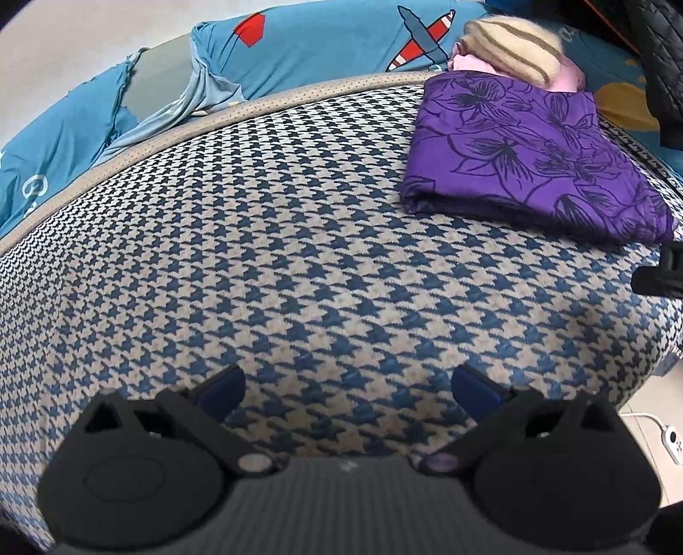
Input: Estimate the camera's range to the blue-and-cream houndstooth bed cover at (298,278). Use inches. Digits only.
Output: 9.3
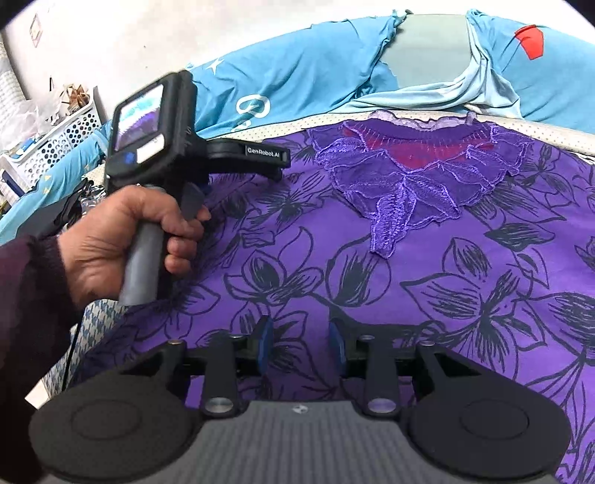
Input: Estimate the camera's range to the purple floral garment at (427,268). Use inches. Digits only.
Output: 7.2
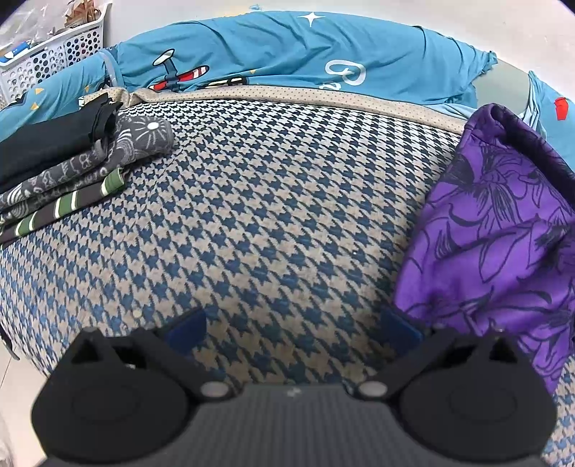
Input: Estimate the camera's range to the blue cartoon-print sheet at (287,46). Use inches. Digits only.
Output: 15.4
